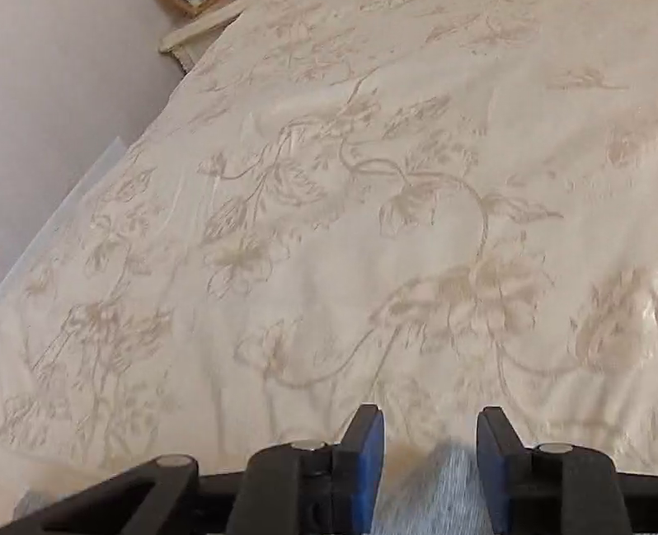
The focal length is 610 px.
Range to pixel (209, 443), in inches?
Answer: 13.6
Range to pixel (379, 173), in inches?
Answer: 17.5
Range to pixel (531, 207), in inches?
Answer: 13.3
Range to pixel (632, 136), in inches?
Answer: 13.2
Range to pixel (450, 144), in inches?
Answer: 16.6
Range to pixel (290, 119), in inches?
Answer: 22.9
